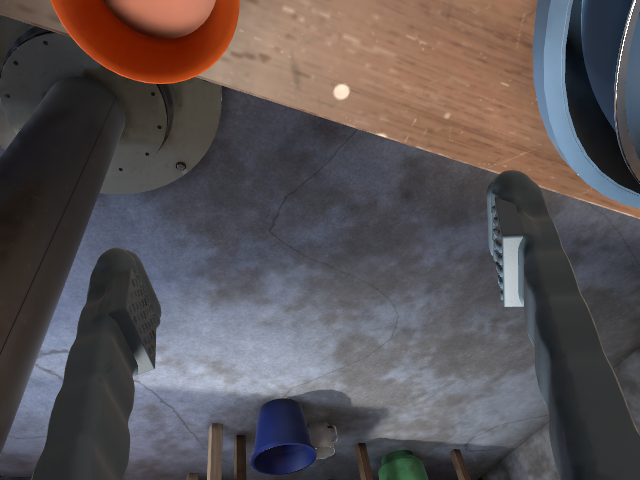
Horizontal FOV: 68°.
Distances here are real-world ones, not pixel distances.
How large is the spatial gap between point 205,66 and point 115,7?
0.223 ft

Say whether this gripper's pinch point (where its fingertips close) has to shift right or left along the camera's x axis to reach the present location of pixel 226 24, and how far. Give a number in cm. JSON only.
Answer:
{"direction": "left", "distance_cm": 4.9}

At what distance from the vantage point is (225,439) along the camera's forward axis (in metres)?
2.167

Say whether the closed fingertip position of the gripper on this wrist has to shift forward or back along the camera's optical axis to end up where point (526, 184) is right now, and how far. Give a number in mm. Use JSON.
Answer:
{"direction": "back", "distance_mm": 24}

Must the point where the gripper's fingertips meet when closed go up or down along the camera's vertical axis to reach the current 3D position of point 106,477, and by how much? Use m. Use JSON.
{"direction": "down", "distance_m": 0.048}

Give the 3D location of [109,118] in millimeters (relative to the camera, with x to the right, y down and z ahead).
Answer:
(-398, -230, 897)

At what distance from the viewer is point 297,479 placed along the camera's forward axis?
253.9 cm

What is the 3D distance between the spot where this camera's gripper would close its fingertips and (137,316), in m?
0.066

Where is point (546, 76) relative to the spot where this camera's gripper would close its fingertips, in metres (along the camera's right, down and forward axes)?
(0.114, -0.083, 0.057)

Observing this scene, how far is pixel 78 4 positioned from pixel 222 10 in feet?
0.244

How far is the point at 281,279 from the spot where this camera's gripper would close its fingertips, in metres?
1.395

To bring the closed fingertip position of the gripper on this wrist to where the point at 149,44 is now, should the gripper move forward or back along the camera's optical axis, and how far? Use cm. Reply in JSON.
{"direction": "forward", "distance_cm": 10.5}

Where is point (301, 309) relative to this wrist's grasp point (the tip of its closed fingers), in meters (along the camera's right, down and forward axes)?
(-0.063, 0.242, 1.492)

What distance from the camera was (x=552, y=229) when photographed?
13.4 centimetres

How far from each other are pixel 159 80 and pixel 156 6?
5.0 cm

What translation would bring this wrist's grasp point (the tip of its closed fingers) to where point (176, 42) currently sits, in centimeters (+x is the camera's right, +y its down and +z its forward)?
(-8.5, -12.2, 10.9)

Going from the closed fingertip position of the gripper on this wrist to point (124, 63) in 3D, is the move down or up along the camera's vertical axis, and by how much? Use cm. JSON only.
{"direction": "up", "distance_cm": 10.0}

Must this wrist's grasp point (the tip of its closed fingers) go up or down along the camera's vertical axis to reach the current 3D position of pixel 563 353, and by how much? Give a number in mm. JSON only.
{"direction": "down", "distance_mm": 20}

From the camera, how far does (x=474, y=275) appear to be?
66.16 inches

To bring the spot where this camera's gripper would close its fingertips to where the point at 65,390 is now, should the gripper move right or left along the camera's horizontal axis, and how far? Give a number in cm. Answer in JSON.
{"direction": "left", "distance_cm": 6.0}
